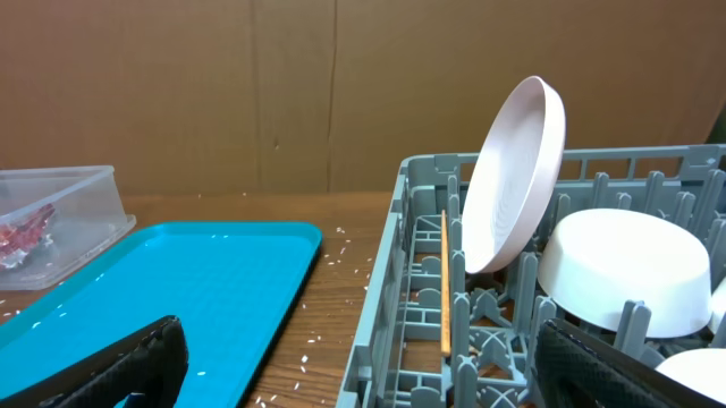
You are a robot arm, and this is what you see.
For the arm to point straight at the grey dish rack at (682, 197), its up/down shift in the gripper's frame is 0.07 m down.
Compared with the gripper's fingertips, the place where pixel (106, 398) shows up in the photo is lower.
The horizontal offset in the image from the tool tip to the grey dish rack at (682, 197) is 0.31 m right.
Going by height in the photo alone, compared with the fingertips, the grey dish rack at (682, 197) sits higher.
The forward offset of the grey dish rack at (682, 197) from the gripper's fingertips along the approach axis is 0.25 m.
